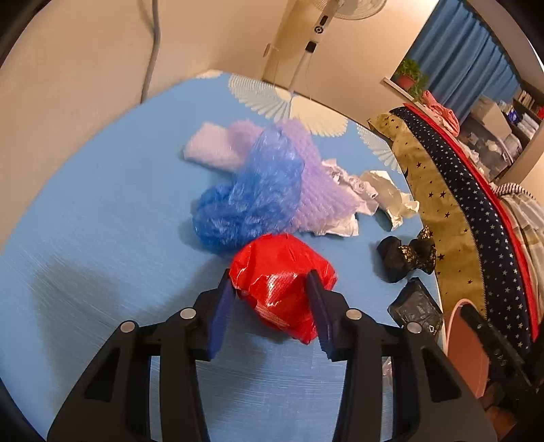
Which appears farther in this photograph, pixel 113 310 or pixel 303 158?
pixel 303 158

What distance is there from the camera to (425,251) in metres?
0.179

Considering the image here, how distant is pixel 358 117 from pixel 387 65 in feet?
1.562

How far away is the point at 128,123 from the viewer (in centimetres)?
18.1

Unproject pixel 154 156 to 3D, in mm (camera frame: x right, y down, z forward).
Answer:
(-115, -65, 175)

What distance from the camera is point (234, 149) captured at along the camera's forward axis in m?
0.200

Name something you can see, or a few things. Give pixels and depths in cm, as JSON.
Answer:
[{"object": "lilac foam sheet", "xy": [306, 177], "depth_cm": 18.1}, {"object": "blue-covered worktop", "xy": [102, 221], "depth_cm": 12.1}, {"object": "crumpled red plastic bag", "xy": [284, 272], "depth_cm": 11.8}, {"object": "crumpled blue plastic bag", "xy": [250, 201], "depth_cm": 14.3}]

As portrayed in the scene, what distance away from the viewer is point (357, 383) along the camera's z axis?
1.67 inches

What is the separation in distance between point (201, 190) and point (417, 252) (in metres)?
0.231

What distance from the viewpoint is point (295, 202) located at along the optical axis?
16.0cm

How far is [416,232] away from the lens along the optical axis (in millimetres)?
256

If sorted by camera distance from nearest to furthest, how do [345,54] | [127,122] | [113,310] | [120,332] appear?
[120,332] → [113,310] → [127,122] → [345,54]

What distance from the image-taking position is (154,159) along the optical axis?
17.3 cm

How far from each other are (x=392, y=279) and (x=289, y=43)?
1.410 meters

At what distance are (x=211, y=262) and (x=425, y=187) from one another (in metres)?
0.688

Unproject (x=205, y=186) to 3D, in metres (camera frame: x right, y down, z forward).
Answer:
(-0.060, -0.031, 0.179)

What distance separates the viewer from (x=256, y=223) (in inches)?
5.63

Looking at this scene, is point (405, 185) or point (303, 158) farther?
point (405, 185)
